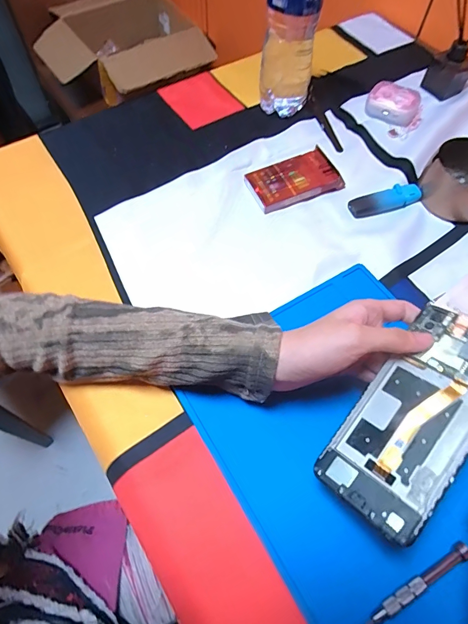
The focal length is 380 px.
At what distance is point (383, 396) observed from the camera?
27.1 cm

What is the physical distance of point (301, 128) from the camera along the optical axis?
0.51 meters

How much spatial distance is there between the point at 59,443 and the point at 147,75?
1010 mm

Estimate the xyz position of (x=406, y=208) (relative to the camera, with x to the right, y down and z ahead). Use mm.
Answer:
(197, -119, 440)

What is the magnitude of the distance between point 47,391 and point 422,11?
1.24 metres

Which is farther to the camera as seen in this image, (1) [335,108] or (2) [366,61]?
(2) [366,61]

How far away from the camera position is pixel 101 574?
15.91 inches

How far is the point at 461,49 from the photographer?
0.51 m

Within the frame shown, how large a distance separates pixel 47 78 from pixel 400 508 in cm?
134.4

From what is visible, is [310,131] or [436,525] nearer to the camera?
[436,525]

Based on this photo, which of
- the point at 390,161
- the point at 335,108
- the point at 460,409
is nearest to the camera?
the point at 460,409

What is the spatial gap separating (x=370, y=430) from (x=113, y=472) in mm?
200

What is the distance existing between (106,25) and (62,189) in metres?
0.80

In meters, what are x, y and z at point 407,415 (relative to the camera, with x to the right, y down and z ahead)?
(0.116, 0.070, 0.258)

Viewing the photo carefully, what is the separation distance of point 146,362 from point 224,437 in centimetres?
9.4

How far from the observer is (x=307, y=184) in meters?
0.44

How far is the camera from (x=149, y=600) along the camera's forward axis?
15.64 inches

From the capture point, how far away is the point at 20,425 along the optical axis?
0.87 m

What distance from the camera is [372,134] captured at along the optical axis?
1.677 ft

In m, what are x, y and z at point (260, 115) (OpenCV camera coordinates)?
(0.036, -0.268, 0.526)

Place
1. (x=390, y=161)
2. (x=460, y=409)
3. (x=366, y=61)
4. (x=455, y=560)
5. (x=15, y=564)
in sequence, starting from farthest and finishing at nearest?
(x=366, y=61) > (x=390, y=161) > (x=15, y=564) > (x=455, y=560) > (x=460, y=409)

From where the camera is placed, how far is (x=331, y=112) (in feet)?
1.72
